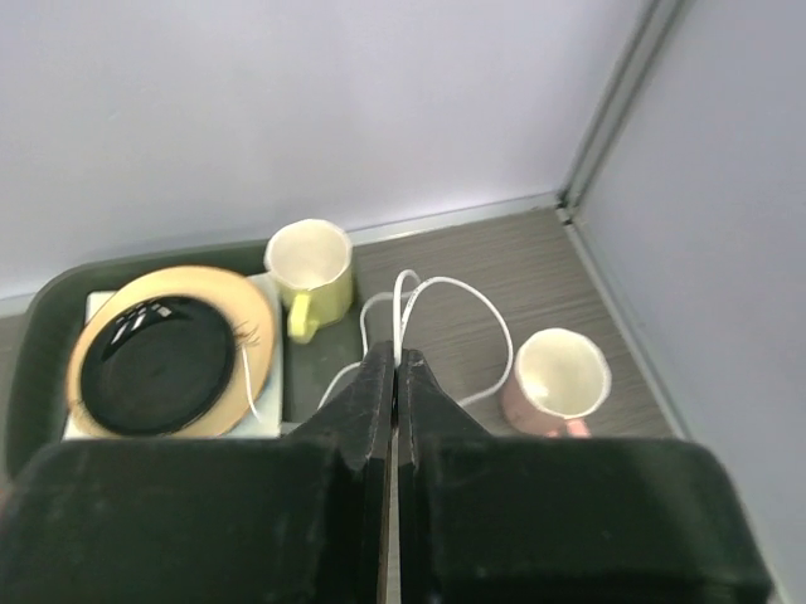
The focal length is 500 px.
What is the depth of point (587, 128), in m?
0.612
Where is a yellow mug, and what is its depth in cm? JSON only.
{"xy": [309, 254], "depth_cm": 49.9}
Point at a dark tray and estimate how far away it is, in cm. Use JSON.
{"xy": [52, 326], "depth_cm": 51.7}
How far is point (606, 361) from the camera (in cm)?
56.5
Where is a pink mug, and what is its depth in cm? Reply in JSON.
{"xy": [558, 383], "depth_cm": 46.5}
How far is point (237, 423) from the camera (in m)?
0.451
